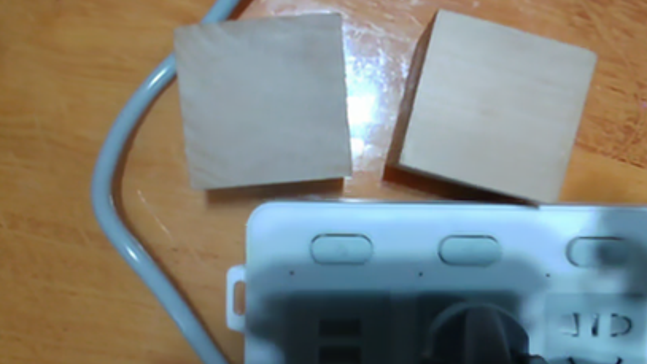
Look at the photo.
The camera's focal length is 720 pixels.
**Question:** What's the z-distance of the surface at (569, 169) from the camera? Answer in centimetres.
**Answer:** 26.2 cm from the camera.

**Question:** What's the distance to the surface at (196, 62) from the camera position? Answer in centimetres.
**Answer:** That's 21.1 cm.

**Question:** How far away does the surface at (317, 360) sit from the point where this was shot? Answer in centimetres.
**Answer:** About 21.0 cm.

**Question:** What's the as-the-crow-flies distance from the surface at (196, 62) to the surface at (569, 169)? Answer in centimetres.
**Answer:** My estimate is 14.1 cm.

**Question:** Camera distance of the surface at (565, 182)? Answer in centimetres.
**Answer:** I'd say 26.2 cm.

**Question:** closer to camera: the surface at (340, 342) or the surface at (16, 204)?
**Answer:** It looks like the surface at (340, 342) is nearer.

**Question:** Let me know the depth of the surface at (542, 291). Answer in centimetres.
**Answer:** I'd say 22.7 cm.

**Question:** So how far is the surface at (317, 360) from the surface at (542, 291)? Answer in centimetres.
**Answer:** approx 7.6 cm

